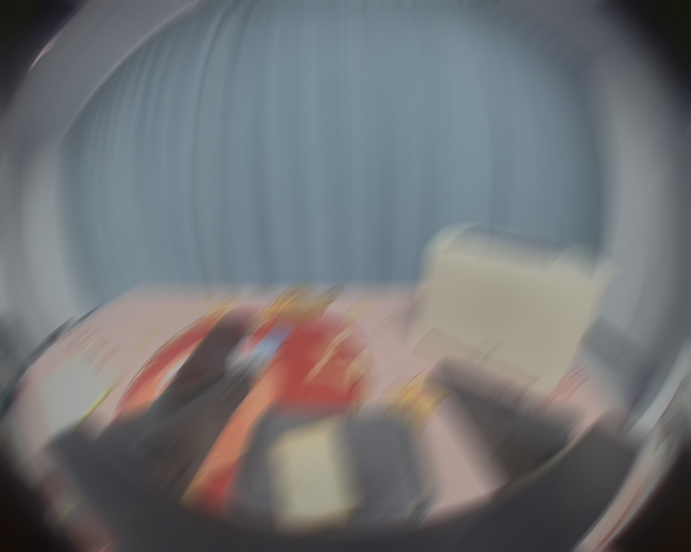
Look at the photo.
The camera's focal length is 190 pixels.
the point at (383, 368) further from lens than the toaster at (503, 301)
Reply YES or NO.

YES

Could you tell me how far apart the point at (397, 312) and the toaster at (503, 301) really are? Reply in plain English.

It comes to 0.207 meters.

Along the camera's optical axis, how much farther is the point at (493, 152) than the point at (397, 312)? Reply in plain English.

Just about 0.348 meters.

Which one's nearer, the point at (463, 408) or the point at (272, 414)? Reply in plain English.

The point at (463, 408) is closer to the camera.

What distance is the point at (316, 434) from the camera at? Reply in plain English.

It's 0.133 meters away.

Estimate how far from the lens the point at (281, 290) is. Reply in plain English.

Estimated at 1.045 meters.

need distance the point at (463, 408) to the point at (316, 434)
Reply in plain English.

Close to 0.130 meters.

